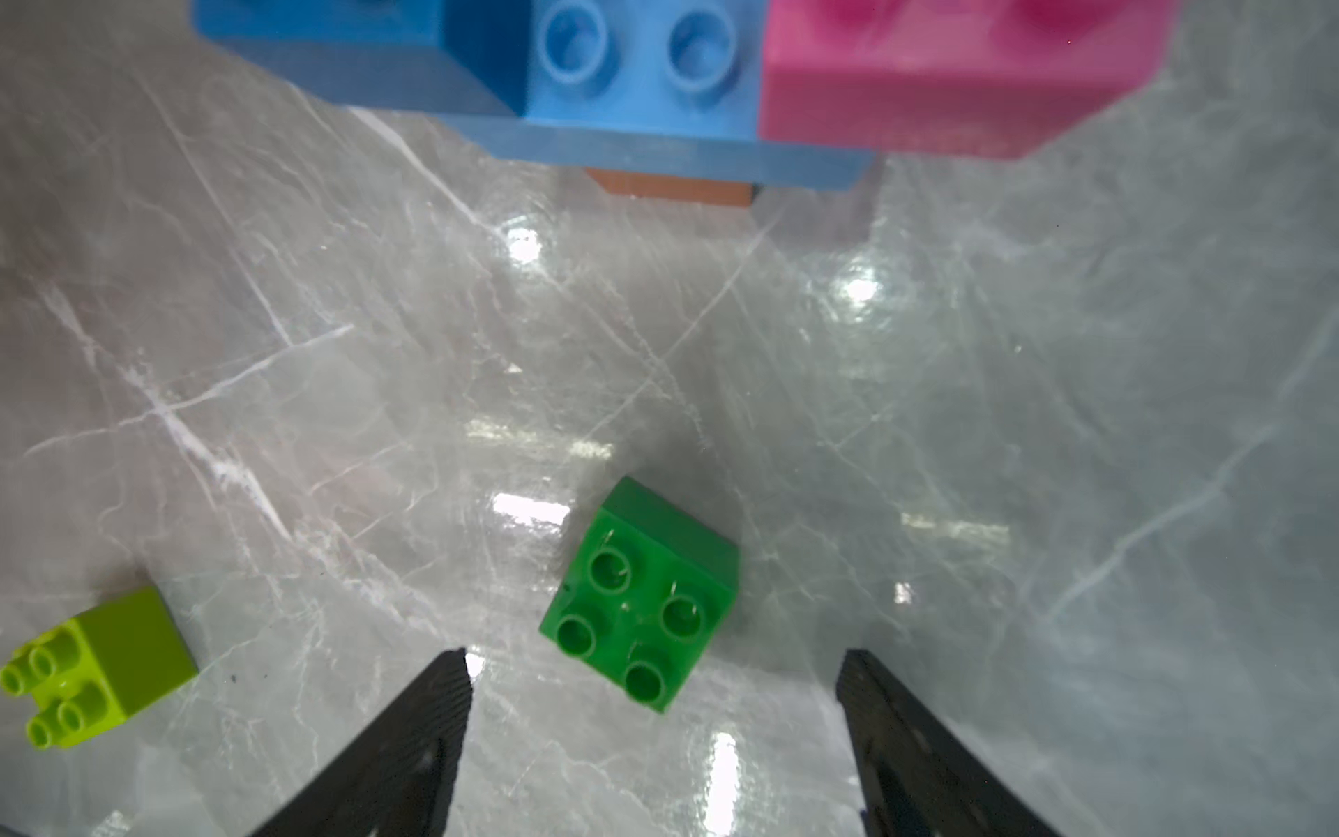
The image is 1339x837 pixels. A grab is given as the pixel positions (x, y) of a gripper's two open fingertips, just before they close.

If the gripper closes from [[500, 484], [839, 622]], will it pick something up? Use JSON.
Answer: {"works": true}

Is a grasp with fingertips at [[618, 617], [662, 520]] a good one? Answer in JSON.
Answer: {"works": false, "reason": "too_narrow"}

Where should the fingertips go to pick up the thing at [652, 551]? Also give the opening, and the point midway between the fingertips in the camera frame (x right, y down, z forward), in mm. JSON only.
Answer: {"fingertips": [[549, 515], [750, 644]], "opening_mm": 54, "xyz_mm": [-2, 37, 109]}

